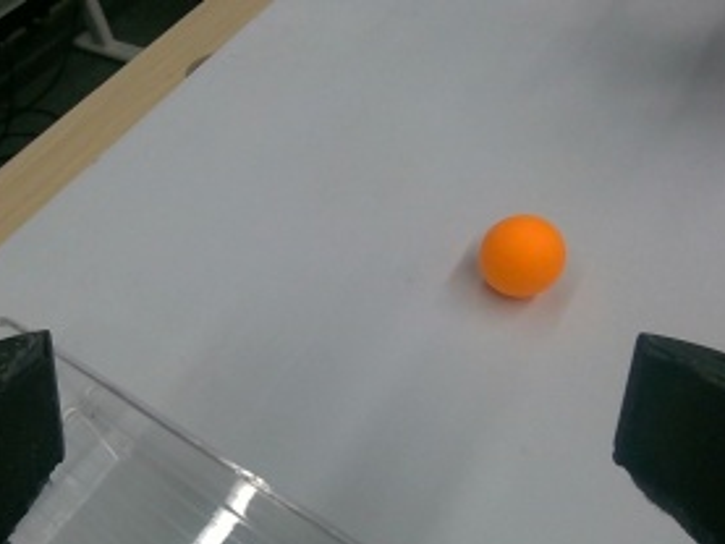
Input: How broad is the orange ball (millimeters)?
Output: 38 mm
Input: What's the distance from my viewpoint to the orange ball (millimeters)?
Output: 267 mm
